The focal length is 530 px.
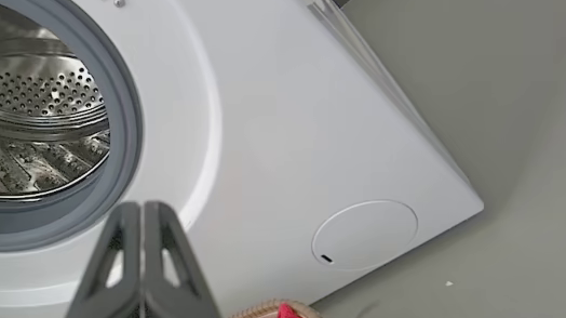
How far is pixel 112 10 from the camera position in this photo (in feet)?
1.388

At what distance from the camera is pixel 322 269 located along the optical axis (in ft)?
2.129

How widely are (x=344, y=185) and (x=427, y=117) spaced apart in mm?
280

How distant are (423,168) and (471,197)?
7.9 cm

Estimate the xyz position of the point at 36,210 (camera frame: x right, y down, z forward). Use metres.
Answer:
(-0.288, 0.059, 0.584)

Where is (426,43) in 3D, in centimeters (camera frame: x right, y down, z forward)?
(20.4, -17.1, 89.2)

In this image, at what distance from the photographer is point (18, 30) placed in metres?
0.769

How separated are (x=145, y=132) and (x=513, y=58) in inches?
19.75

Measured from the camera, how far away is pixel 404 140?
1.805 ft

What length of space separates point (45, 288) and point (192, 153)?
27.0cm

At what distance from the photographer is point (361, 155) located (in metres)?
0.549

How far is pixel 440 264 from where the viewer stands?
2.173 feet

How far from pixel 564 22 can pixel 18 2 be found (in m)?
0.647

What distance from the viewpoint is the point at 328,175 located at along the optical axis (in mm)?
557

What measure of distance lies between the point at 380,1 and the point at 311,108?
1.935ft

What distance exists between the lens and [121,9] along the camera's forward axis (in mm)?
423

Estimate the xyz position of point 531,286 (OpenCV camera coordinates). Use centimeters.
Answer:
(23.5, 12.5, 59.2)

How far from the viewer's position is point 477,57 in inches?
31.88

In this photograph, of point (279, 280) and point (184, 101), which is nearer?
point (184, 101)
